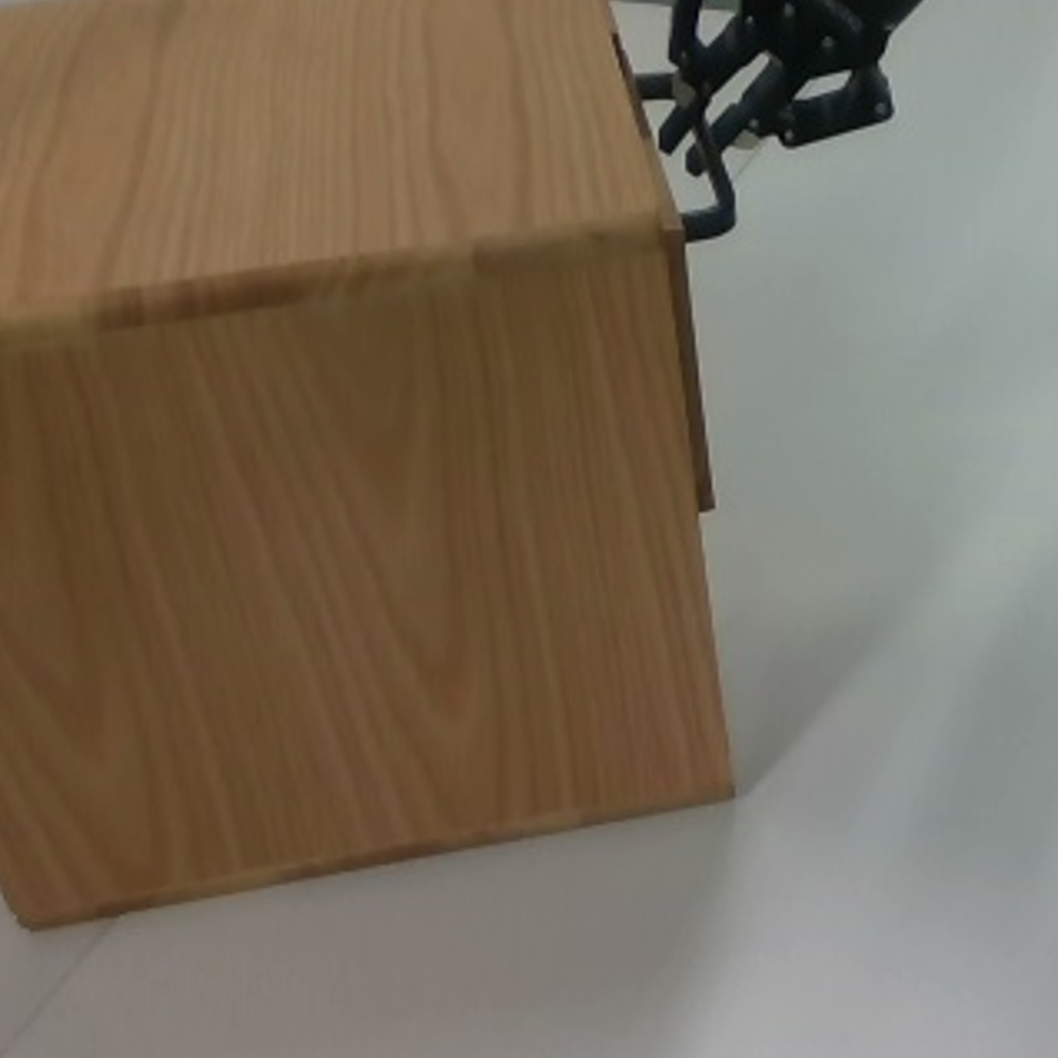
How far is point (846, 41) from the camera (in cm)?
97.5
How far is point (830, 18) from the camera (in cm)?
96.8
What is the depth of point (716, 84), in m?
0.987
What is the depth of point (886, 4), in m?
0.940
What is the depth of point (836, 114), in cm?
99.9
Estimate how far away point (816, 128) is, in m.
1.003
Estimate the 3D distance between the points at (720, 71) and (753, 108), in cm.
2.5
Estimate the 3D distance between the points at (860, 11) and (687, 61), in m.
0.092
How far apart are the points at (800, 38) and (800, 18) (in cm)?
1.0
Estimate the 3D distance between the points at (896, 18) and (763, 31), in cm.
6.4
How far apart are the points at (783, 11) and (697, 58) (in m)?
0.053
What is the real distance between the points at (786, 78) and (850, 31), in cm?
3.8
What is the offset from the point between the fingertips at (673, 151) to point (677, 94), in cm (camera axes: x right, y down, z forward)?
0.3, -2.4, -2.4
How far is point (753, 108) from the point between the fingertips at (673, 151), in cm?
5.2
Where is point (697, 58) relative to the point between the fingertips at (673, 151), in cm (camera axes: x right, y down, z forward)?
1.4, -3.9, -4.0
